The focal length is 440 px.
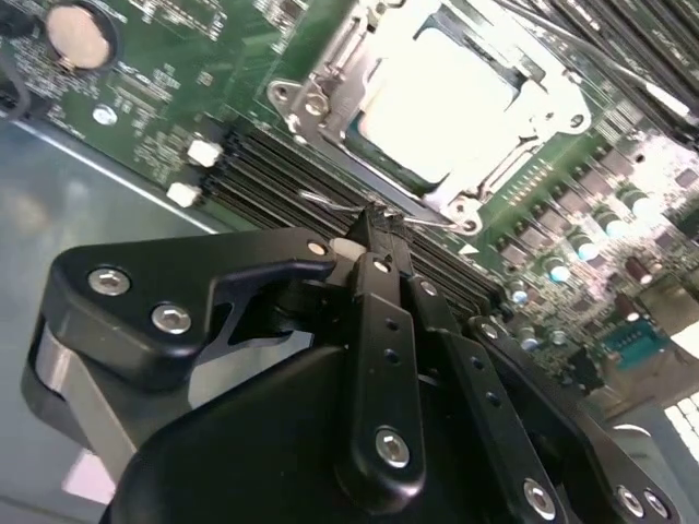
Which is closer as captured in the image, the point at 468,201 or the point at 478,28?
the point at 478,28

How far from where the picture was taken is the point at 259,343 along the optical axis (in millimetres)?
107

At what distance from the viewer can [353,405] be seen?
0.068 m

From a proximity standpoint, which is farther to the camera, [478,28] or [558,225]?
[558,225]

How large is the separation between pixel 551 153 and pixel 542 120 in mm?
16

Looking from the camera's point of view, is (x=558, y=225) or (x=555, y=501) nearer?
(x=555, y=501)

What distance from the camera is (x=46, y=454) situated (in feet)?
0.785

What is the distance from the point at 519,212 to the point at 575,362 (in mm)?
98

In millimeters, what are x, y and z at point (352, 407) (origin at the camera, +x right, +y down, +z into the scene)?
(1, 23, 67)

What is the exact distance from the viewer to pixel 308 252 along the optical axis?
10.8cm

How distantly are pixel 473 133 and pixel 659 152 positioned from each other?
0.074 meters

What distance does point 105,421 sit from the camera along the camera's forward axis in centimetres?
6.5

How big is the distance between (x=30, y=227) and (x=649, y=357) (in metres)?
0.278

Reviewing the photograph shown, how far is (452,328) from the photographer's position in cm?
11.1

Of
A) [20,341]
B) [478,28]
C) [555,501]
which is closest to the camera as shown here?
[555,501]

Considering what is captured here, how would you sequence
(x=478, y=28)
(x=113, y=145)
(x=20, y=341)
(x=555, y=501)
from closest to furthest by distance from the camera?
1. (x=555, y=501)
2. (x=478, y=28)
3. (x=113, y=145)
4. (x=20, y=341)

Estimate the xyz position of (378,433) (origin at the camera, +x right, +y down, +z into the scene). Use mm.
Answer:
(5, 26, 64)

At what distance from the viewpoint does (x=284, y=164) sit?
17.0 cm

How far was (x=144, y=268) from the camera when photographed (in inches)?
3.04

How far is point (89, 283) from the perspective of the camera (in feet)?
0.224

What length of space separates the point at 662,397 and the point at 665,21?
6.17 inches

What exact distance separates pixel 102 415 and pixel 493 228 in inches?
6.33

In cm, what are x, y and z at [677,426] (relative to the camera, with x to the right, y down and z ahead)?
(14.3, 7.2, 18.6)
